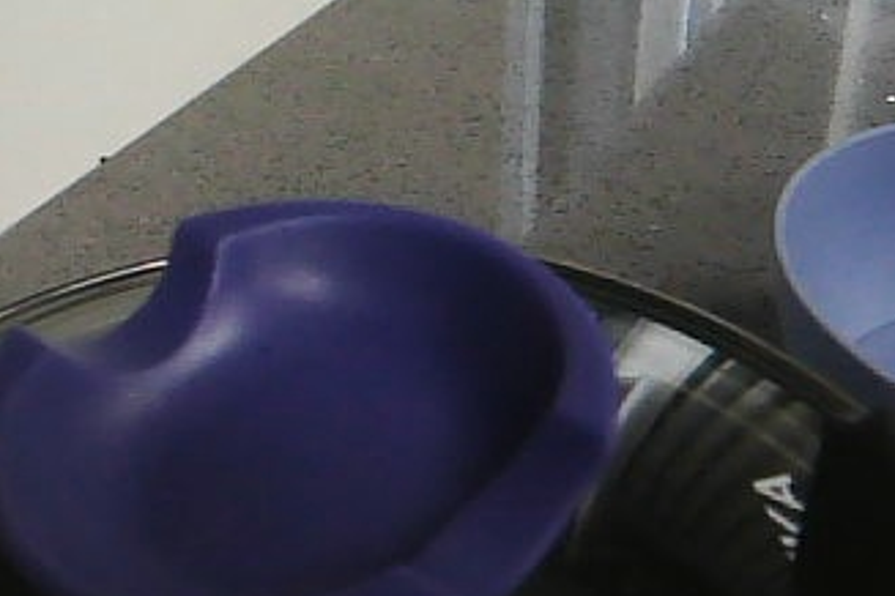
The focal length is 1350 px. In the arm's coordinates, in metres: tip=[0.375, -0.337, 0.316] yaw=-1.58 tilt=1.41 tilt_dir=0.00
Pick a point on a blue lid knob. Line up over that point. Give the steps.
Blue lid knob: pixel (296, 430)
Where the gripper would land: (391, 561)
Error right in the image ≈ -0.009 m
Error up in the image ≈ 0.017 m
Image right, in the arm's axes = (cos(yaw), sin(yaw)) = (cos(-1.58), sin(-1.58)) = (-0.009, -1.000)
Image up, in the arm's axes = (-sin(yaw), cos(yaw)) = (1.000, -0.009)
Move = error right × image right + error up × image up = -0.009 × (-0.009, -1.000) + 0.017 × (1.000, -0.009) = (0.017, 0.009) m
Target = tip + move = (0.375, -0.337) + (0.017, 0.009) = (0.392, -0.328) m
Length of the move = √(0.017² + 0.009²) = 0.019 m
Lined up before the move (within 0.02 m)? 0.019 < 0.02, so yes
